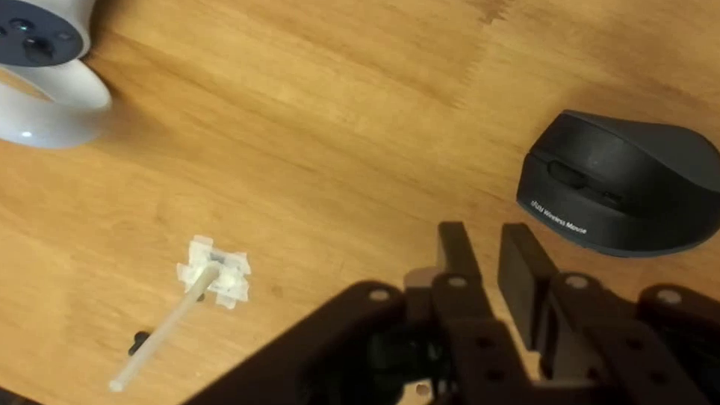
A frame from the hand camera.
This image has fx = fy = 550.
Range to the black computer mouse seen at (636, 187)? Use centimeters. 25.0 centimeters.
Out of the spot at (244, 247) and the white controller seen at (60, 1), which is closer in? The white controller seen at (60, 1).
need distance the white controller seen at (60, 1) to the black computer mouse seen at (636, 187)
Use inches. 11.5 inches.
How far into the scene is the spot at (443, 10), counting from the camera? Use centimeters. 27.6 centimeters.
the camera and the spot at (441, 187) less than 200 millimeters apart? No.
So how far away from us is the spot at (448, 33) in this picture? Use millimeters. 280 millimeters.
